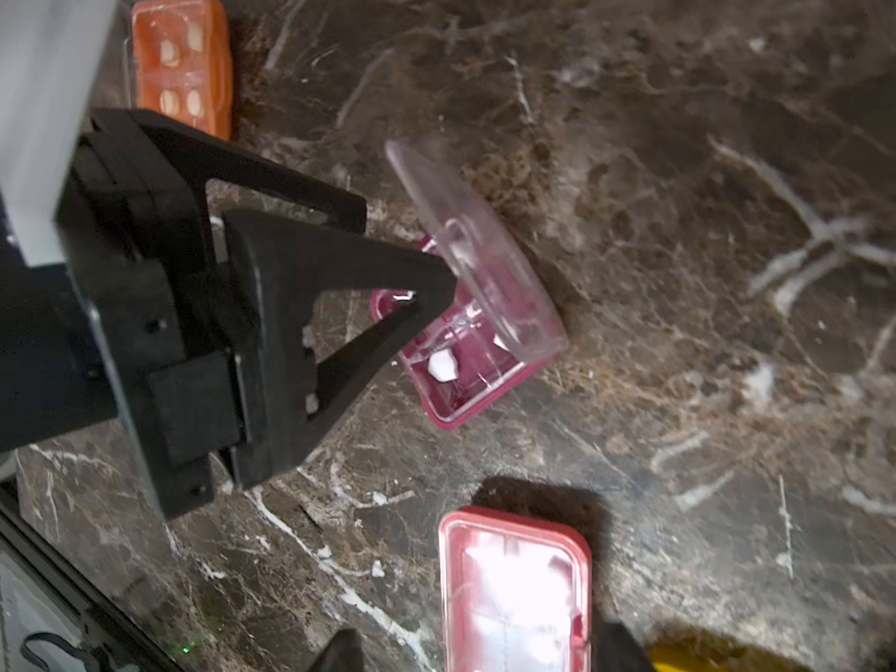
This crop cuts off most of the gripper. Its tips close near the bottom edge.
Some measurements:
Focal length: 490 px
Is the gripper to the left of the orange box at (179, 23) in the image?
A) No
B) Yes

A) No

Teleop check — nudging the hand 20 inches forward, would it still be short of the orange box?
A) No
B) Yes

A) No

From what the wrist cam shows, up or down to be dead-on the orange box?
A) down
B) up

B) up

